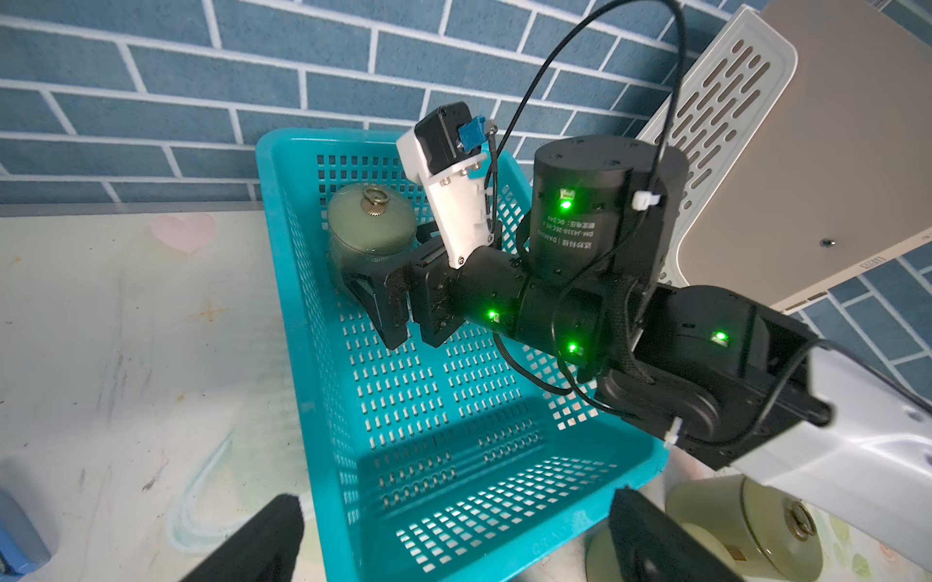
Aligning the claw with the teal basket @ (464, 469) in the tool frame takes 8 mm to the right and 176 mm down.
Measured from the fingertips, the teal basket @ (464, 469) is 230 mm away.
